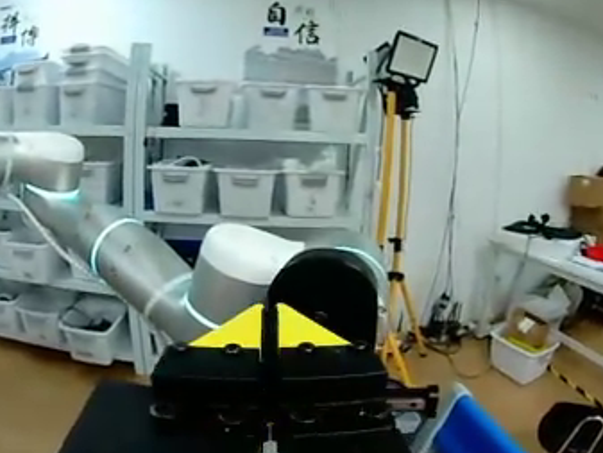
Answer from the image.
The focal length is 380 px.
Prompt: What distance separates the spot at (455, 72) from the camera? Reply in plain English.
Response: I'd say 2.39 m.

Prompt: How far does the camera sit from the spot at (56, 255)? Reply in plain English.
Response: Around 1.74 m.

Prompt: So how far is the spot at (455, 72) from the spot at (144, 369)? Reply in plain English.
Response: That's roughly 2.79 m.

